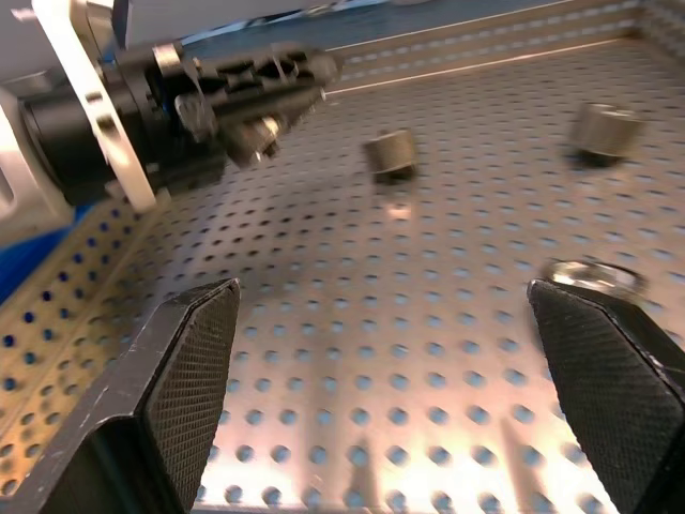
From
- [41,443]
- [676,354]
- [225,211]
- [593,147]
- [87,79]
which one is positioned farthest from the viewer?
[225,211]

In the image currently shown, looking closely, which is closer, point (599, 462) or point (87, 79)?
point (599, 462)

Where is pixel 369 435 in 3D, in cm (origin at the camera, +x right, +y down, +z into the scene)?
(1.4, 7.2, 16.9)

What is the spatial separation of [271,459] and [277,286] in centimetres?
10.0

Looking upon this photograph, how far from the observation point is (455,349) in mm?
188

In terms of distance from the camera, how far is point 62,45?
15.0 centimetres

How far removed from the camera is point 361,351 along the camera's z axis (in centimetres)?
19.9

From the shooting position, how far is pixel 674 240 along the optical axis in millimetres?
203

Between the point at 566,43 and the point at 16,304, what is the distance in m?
0.470

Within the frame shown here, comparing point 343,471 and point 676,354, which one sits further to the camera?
point 343,471

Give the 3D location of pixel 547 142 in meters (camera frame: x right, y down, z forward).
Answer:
(0.148, -0.079, 0.289)

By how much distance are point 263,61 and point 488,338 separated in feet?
0.514

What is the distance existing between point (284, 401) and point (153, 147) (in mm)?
122

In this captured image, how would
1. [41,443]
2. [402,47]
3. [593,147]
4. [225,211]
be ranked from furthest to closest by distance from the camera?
[402,47] → [225,211] → [593,147] → [41,443]

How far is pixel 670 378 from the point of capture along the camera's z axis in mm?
60

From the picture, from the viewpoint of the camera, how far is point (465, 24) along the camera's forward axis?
38.1 cm

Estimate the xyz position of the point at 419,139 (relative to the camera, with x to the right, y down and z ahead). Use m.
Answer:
(0.067, -0.092, 0.332)

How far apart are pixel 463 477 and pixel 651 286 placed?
0.400ft

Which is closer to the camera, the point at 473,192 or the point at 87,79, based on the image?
the point at 87,79

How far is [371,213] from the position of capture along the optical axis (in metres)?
0.277

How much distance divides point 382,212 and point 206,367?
0.693ft

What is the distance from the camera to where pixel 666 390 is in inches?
2.35

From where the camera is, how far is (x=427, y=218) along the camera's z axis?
25.9 cm
